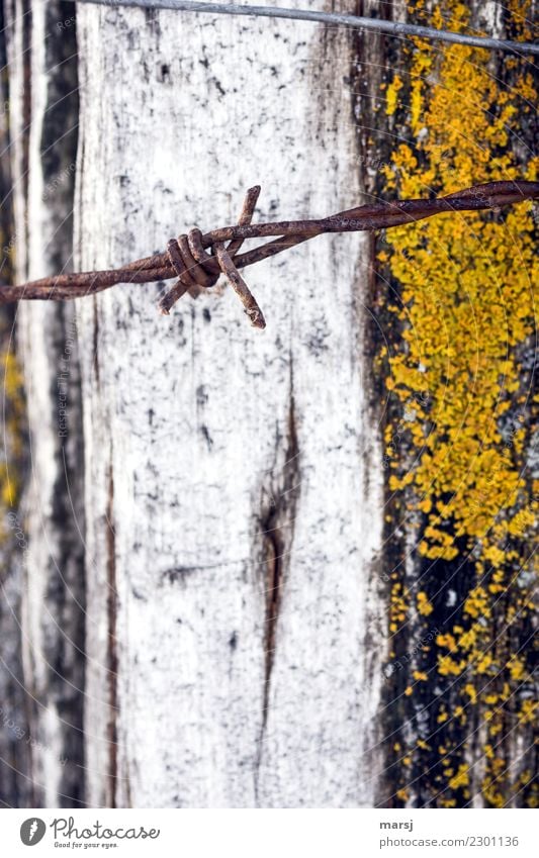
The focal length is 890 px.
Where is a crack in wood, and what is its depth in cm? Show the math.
Pixel: (276, 558)
Edges: (255, 794), (291, 379)
Span in the image = √((291 - 255)² + (794 - 379)²) = 417 px
Real span ≈ 10.6 cm
Distance from the camera = focal length · real span / span in the image = 890 · 10.6 / 417 = 22.6 cm
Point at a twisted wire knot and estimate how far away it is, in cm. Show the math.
Pixel: (210, 265)
Edges: (167, 314), (259, 186)
Span in the image = √((259 - 167)² + (314 - 186)²) = 158 px
Real span ≈ 3.4 cm
Distance from the camera = focal length · real span / span in the image = 890 · 3.4 / 158 = 19.2 cm
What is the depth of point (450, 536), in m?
0.226
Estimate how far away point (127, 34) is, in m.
0.214
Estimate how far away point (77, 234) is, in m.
0.225
